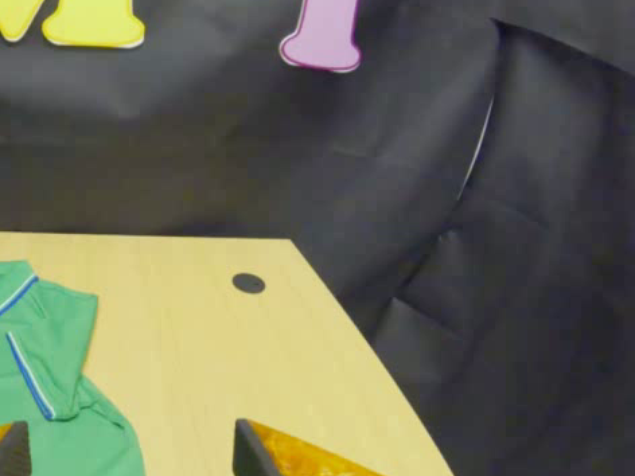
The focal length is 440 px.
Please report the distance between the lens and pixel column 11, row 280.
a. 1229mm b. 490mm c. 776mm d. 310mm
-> b
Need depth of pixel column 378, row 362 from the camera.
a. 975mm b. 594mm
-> b
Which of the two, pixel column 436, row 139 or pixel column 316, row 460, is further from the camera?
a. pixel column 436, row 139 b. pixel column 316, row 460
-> a
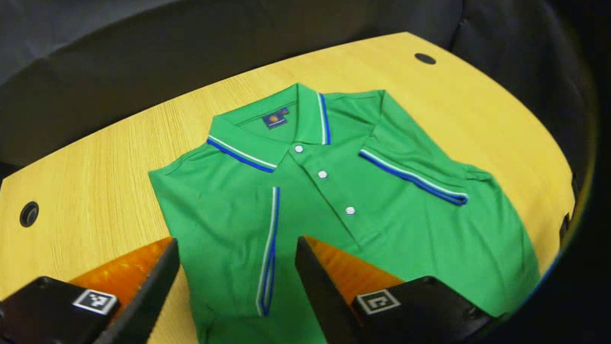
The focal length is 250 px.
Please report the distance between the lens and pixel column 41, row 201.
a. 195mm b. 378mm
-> a
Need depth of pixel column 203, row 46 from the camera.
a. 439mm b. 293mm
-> b
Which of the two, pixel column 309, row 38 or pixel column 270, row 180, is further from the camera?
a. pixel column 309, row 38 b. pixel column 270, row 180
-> a
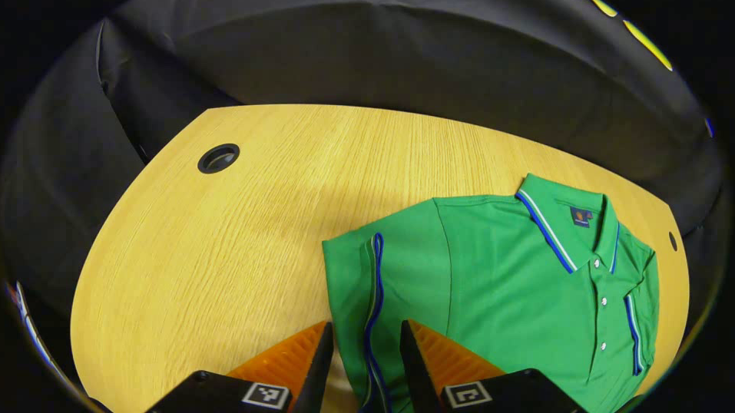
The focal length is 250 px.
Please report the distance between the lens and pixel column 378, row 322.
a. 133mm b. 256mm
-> a
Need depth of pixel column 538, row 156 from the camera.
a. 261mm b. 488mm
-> a
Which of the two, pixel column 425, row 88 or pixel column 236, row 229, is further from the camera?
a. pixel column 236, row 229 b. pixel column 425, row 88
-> b
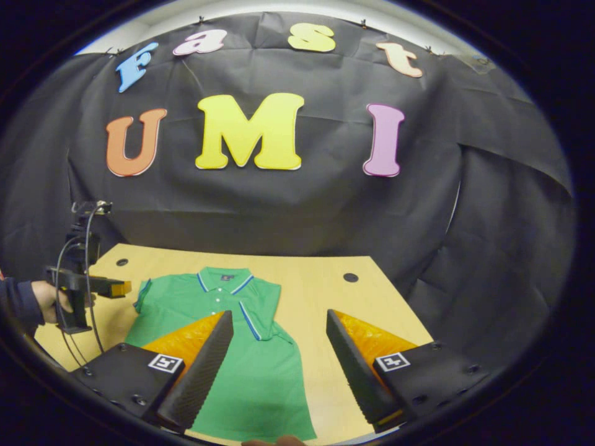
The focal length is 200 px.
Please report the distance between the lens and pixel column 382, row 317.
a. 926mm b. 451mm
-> b
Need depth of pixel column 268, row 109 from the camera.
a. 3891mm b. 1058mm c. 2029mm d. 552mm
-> d
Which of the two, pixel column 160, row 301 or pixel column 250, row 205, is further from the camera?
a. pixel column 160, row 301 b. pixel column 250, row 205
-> b
